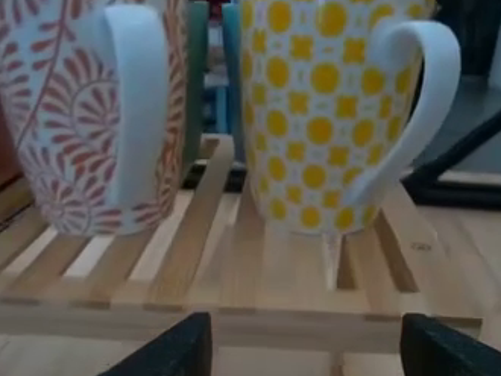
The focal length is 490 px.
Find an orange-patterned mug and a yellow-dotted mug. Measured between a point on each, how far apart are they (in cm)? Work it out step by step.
Orange-patterned mug: pixel (87, 35), depth ~ 17.6 cm
Yellow-dotted mug: pixel (336, 35), depth ~ 18.1 cm
Difference across the image ~ 9.0 cm
Depth difference = 18.1 - 17.6 = 0.5 cm
Straight-line distance = sqrt(difference across the image**2 + depth difference**2) = sqrt(9.0**2 + 0.5**2) = 9.0 cm
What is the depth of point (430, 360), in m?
0.092
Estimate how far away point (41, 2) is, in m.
0.169
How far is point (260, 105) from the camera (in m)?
0.213
